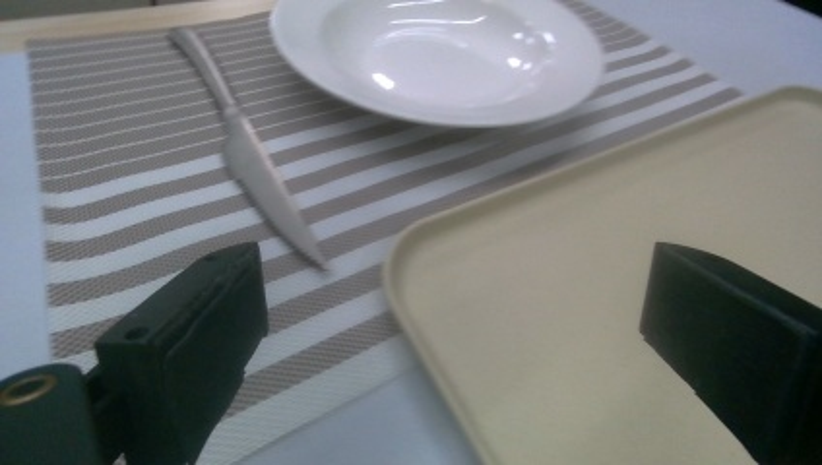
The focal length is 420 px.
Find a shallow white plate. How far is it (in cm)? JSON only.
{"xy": [437, 59], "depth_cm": 30.0}
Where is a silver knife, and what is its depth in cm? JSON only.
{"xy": [256, 169], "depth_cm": 21.8}
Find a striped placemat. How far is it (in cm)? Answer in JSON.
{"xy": [125, 124], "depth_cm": 22.9}
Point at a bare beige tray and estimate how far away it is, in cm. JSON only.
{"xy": [600, 223], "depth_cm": 21.9}
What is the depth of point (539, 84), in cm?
26.4
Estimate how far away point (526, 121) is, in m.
0.21
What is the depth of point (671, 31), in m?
0.38
